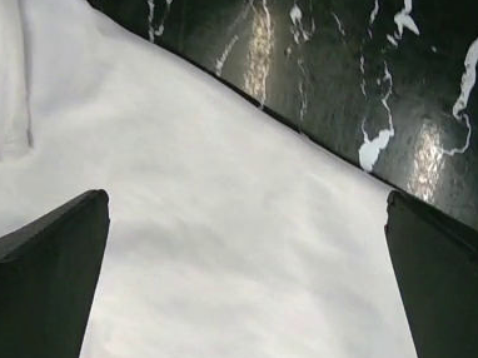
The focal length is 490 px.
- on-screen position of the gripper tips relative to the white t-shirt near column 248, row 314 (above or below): Above.
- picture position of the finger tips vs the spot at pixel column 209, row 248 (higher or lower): Higher.
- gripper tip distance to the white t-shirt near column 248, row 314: 0.215 meters.
